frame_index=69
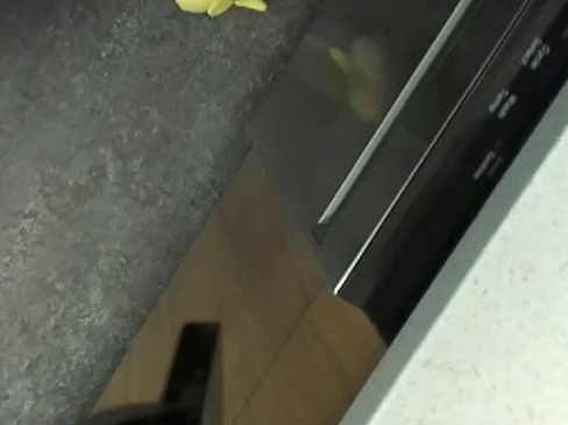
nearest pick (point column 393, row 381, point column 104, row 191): Point column 393, row 381
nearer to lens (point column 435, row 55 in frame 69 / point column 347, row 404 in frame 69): Point column 347, row 404 in frame 69
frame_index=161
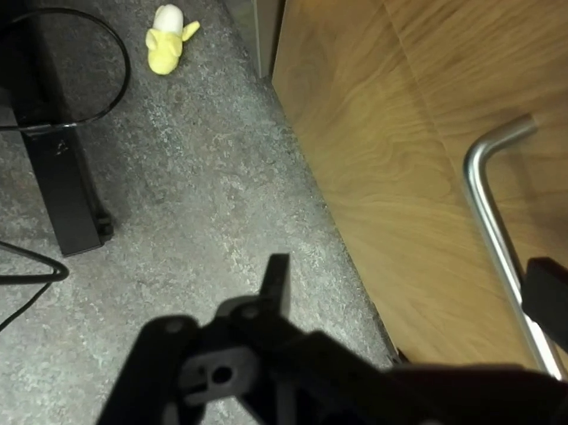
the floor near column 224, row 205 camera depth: 831 mm
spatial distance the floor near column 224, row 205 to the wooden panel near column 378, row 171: 493 mm
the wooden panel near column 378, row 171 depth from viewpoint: 378 mm
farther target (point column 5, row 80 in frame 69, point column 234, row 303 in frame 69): Point column 5, row 80 in frame 69
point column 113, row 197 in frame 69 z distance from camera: 1182 mm
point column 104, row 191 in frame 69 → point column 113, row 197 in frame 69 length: 14 mm
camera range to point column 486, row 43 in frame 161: 162 mm
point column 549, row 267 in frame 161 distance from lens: 136 mm
